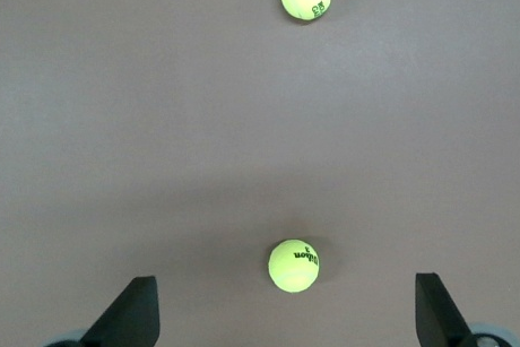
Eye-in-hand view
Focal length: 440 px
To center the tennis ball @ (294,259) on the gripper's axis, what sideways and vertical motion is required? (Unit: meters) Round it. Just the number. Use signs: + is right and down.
(-0.01, 0.16)
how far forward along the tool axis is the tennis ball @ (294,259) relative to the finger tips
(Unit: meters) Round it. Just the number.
0.38
